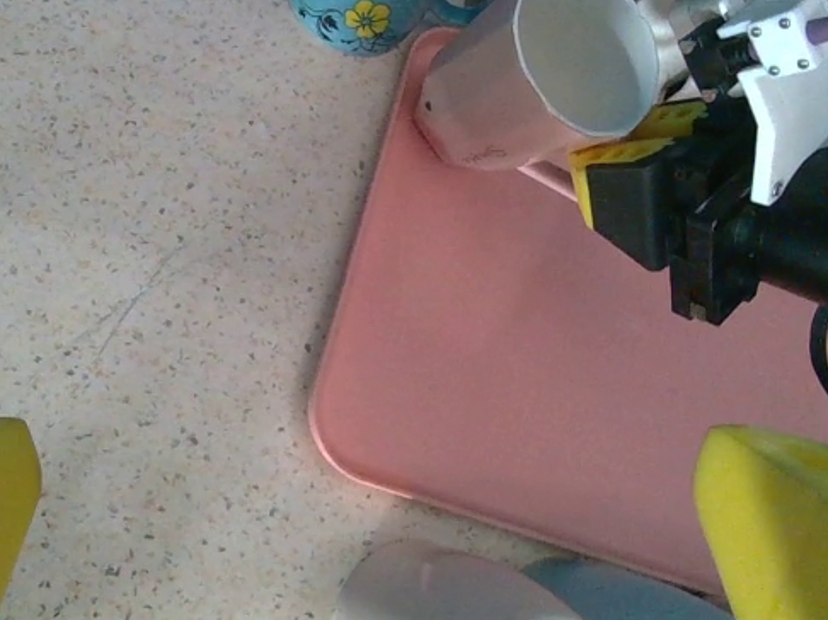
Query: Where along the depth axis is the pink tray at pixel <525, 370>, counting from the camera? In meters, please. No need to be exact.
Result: ~0.36 meters.
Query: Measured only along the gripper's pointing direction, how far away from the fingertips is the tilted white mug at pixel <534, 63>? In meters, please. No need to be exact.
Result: ~0.23 meters.
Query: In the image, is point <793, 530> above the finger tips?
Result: No.
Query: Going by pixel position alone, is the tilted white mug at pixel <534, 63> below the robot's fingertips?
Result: No.
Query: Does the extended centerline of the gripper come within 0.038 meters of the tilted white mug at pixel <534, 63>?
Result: No.
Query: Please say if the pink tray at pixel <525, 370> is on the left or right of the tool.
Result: Right.
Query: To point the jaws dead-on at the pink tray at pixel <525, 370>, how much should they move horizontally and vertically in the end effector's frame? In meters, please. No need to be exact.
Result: Right 0.09 meters, down 0.17 meters.
